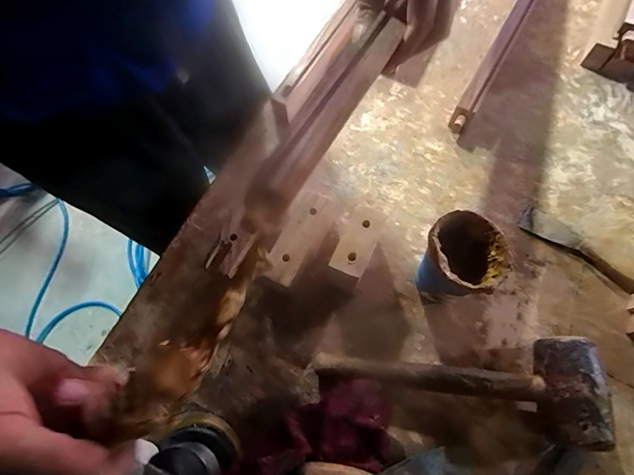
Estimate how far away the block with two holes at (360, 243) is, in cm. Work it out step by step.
Opposite edges: (370, 208), (344, 274)
True size parallel to the image plane: about 8.5 cm
Apparent size = sqrt((370 - 344)^2 + (274 - 208)^2) = 71 px
Focal length: about 360 px
Depth = focal length * true size / apparent size = 360 * 8.5 / 71 = 43.1 cm
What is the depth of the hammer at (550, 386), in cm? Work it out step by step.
Opposite edges: (316, 356), (615, 439)
True size parallel to the image plane: about 35.3 cm
Apparent size = sqrt((615 - 316)^2 + (439 - 356)^2) = 310 px
Depth = focal length * true size / apparent size = 360 * 35.3 / 310 = 41.0 cm
